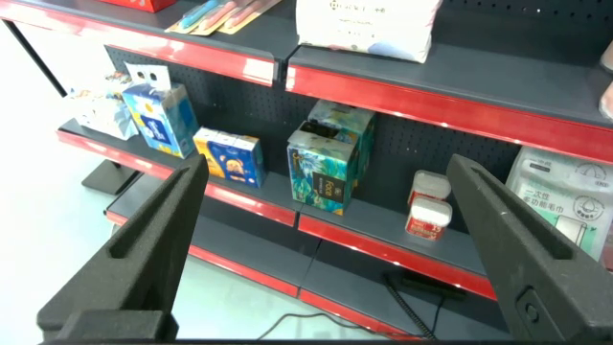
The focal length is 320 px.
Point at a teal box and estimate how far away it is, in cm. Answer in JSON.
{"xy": [160, 108], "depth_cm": 73.2}
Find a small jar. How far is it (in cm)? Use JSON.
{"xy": [428, 220], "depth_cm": 65.8}
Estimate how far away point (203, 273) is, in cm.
113.2
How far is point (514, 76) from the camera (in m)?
0.427
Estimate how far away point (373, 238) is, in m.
0.697
